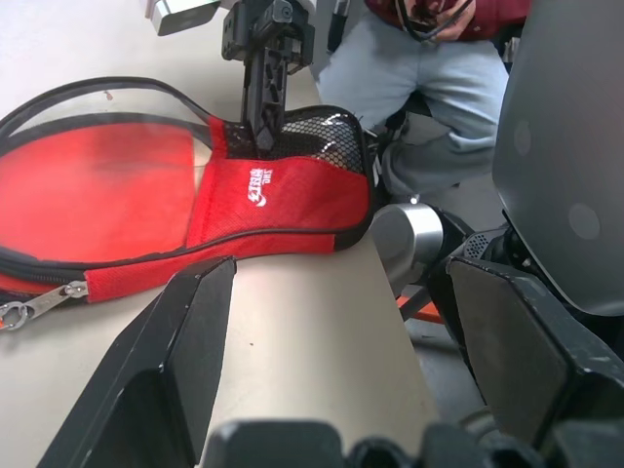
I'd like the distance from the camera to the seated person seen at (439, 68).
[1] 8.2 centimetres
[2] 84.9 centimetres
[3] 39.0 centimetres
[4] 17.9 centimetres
2
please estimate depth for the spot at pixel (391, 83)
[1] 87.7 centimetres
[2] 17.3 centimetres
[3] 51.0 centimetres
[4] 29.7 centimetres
1
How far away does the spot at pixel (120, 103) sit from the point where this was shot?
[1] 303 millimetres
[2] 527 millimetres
1
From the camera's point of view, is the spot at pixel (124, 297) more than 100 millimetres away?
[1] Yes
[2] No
1
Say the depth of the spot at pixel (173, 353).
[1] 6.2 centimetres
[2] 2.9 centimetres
1
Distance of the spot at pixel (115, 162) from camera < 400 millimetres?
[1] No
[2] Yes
2
